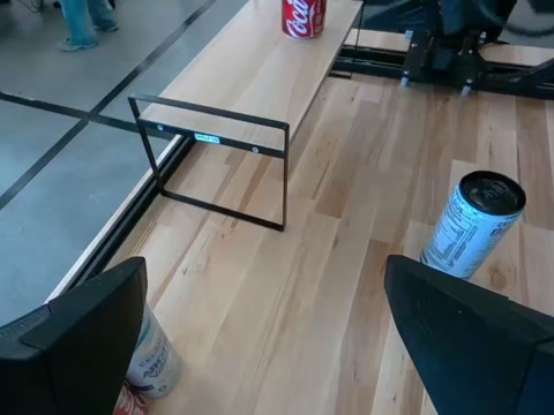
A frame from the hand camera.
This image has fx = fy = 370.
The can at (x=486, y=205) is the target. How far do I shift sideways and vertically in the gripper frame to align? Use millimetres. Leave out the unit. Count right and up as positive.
212, -52
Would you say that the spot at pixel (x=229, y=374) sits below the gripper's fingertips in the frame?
yes
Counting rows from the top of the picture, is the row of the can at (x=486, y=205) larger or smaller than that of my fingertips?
smaller
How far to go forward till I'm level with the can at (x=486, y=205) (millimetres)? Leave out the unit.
213
